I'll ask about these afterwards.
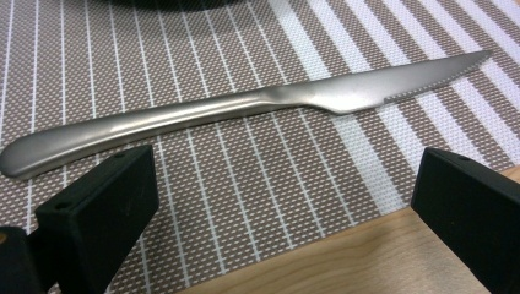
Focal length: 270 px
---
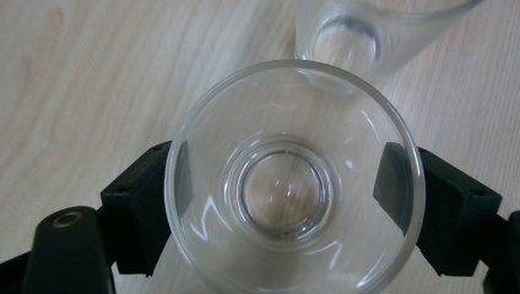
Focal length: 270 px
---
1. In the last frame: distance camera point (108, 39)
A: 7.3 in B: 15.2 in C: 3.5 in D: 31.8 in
A
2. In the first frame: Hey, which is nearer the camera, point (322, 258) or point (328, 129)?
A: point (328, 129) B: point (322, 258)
B
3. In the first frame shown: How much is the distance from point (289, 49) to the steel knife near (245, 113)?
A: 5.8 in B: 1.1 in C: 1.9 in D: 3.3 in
C
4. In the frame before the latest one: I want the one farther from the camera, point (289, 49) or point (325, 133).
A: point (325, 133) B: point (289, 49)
B
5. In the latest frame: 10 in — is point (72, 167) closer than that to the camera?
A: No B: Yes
B
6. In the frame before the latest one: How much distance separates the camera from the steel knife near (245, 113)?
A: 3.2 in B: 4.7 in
B
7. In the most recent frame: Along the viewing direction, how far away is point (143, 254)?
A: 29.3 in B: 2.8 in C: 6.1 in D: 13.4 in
B
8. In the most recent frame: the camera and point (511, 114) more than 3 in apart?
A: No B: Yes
B
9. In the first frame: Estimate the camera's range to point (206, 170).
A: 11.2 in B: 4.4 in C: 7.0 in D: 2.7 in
B
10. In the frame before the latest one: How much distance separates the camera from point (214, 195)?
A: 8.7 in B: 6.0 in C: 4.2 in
C
